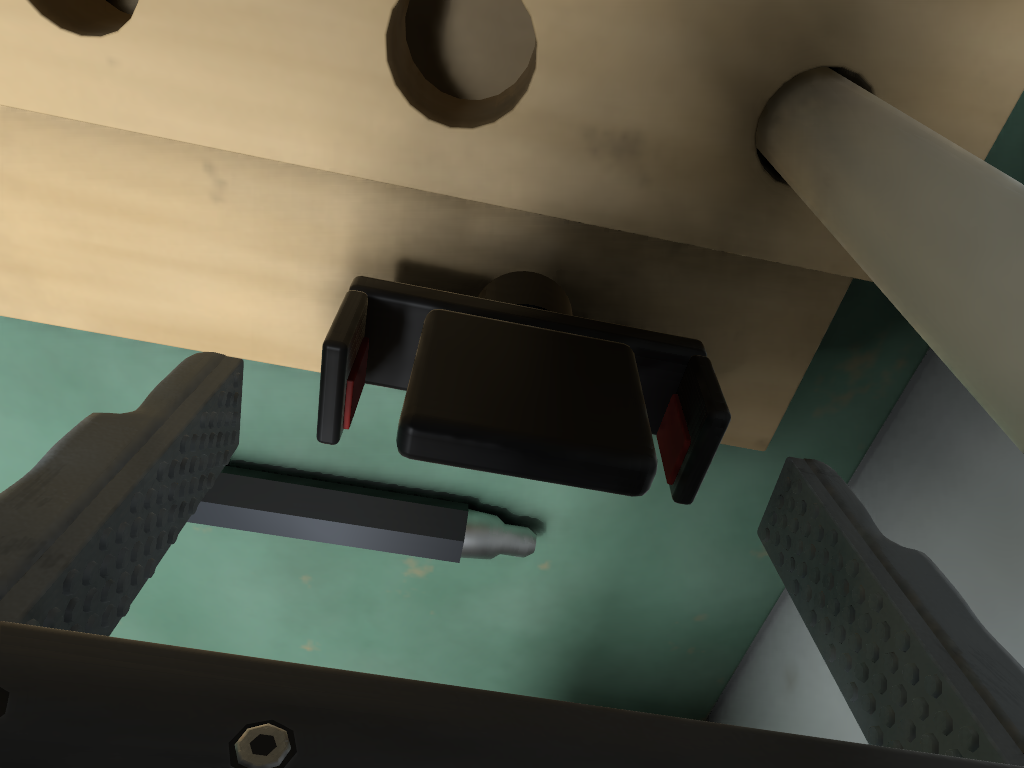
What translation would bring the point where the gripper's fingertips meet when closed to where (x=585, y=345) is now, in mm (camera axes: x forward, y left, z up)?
(10, -15, 22)

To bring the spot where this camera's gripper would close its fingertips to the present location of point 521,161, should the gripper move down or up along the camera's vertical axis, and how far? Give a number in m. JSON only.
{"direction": "up", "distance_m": 0.058}

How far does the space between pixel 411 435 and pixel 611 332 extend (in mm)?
61

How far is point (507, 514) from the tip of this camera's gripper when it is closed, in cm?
10.4

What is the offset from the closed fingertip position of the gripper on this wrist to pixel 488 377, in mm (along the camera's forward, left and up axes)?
(-8, 5, 15)

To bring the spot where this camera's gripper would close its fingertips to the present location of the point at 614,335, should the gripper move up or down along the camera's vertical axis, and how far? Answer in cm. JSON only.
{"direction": "up", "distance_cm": 2.5}

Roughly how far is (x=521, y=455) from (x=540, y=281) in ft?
0.216

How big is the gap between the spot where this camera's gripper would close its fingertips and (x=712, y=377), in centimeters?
4.7

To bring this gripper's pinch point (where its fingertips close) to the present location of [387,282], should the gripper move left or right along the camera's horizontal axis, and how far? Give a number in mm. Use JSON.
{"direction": "left", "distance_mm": 29}

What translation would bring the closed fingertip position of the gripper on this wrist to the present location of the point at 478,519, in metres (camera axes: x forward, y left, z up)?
(0.088, 0.012, -0.031)

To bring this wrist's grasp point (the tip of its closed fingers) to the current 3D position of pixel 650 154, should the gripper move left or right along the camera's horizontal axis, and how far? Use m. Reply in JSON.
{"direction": "right", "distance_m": 0.027}

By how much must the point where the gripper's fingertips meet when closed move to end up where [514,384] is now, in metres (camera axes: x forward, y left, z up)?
(-0.008, 0.000, 0.014)

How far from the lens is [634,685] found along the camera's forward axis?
303 millimetres

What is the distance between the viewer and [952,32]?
0.437ft

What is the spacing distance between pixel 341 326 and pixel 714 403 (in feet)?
0.256

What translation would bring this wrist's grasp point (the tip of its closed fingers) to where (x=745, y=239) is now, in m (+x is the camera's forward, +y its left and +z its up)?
(0.004, -0.049, 0.044)

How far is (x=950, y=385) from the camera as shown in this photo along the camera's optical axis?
203 mm

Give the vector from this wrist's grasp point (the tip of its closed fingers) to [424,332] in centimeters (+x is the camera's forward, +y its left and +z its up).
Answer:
(0.3, 1.9, 2.4)

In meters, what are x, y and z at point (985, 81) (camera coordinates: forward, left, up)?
(0.138, -0.089, 0.057)

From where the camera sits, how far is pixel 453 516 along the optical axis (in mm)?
238
